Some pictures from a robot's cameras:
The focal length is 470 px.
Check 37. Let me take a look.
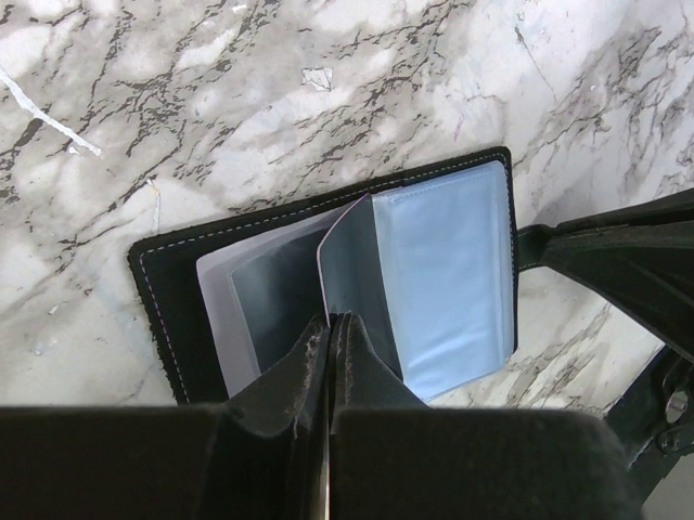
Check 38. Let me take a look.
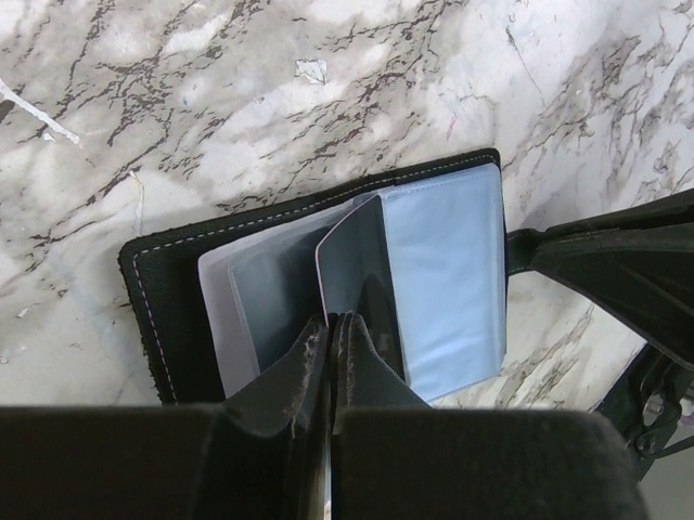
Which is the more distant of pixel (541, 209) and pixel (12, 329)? pixel (541, 209)
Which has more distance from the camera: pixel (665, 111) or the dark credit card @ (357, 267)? pixel (665, 111)
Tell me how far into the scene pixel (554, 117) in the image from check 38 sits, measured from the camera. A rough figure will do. 0.22 meters
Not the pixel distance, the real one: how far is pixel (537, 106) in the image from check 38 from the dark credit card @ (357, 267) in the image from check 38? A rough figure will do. 0.12 meters
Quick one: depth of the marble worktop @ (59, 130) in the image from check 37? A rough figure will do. 0.13 meters
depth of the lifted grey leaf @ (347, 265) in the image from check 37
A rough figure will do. 0.17 meters
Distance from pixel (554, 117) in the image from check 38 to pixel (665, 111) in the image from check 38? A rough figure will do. 0.12 meters
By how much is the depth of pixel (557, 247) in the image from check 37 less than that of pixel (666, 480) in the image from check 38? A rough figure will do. 0.21 meters
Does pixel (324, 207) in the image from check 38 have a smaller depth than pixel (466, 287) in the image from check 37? yep
